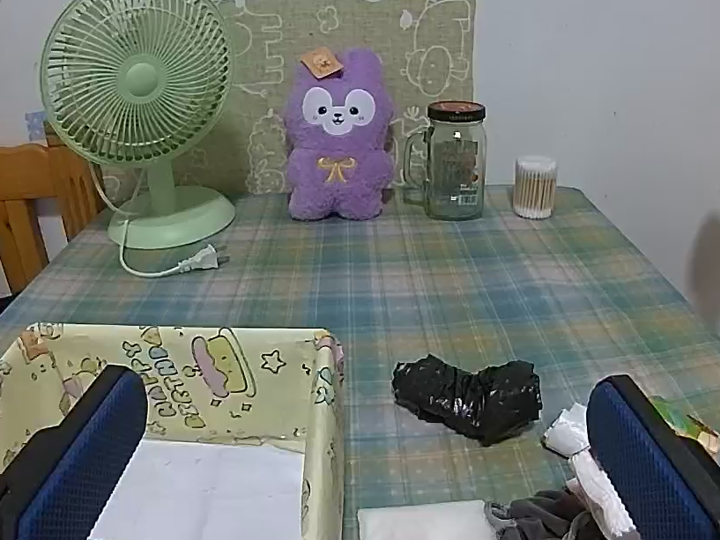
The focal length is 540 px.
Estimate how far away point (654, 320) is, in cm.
45.1
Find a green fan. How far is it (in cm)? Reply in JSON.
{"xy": [141, 112], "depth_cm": 52.4}
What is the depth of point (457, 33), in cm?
70.7
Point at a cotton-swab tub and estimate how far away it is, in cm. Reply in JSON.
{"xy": [534, 187], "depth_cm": 66.5}
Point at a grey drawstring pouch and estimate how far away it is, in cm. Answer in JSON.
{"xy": [551, 539], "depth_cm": 22.8}
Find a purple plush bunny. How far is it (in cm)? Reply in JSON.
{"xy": [338, 137], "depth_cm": 65.9}
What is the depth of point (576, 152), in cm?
77.5
